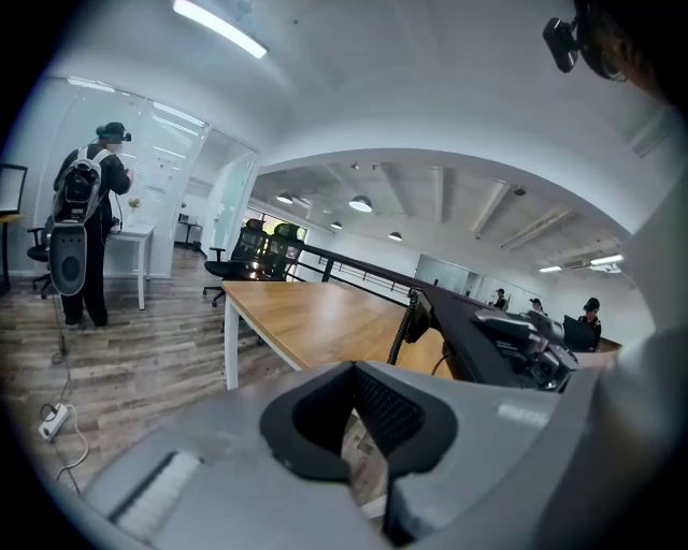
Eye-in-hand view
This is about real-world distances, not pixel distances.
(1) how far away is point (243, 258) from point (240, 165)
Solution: 207 cm
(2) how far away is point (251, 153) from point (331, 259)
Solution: 265 cm
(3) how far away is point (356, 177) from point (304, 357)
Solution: 492 cm
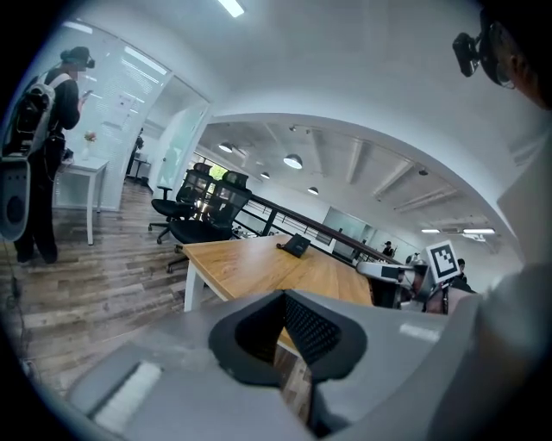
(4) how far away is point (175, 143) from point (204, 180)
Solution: 162 cm
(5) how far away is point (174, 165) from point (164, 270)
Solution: 208 cm
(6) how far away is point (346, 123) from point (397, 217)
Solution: 550 cm
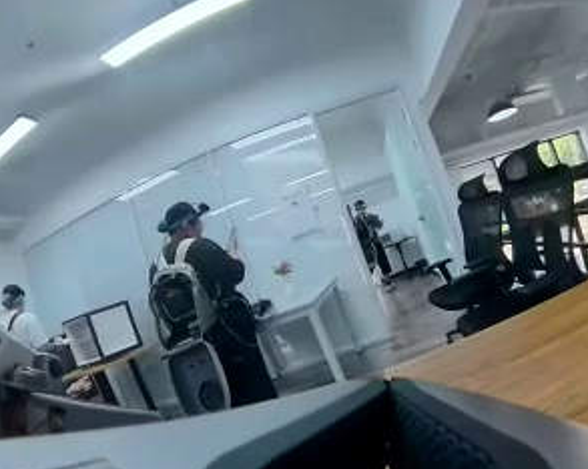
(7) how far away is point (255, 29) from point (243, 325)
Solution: 269 cm
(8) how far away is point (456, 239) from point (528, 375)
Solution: 257 cm
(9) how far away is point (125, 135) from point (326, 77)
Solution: 225 cm
